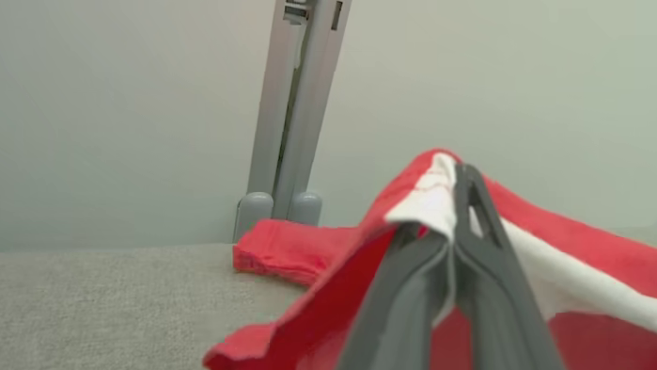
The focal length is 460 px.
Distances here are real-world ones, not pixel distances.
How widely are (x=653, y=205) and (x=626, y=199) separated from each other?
0.397ft

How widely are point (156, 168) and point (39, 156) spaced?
0.356 feet

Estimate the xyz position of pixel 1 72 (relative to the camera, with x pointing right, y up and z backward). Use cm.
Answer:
(-30.2, 10.7, -48.8)

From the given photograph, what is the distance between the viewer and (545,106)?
0.692m

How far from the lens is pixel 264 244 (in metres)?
0.333

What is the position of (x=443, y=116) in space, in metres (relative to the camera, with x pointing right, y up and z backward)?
(0.166, 0.100, -0.649)

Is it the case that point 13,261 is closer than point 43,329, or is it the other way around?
point 43,329

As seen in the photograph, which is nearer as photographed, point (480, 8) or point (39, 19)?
point (39, 19)

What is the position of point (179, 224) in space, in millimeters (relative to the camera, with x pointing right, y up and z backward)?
(-180, -48, -631)

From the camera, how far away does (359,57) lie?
56.9cm

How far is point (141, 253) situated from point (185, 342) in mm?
91

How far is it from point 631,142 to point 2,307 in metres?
0.942

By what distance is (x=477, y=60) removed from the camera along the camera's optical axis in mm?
615

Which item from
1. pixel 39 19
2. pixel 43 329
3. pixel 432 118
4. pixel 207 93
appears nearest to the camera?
pixel 43 329

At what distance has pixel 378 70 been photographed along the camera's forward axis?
1.917 feet

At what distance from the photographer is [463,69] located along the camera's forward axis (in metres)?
0.616

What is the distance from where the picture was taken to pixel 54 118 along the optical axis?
1.718 feet

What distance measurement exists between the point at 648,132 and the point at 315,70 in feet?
2.275

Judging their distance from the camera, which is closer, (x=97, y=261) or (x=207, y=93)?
(x=97, y=261)

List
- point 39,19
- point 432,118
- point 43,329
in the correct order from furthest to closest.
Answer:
point 432,118, point 39,19, point 43,329

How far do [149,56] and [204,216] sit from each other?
0.211 m

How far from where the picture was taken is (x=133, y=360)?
9.74 inches

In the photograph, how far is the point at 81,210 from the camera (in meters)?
0.587
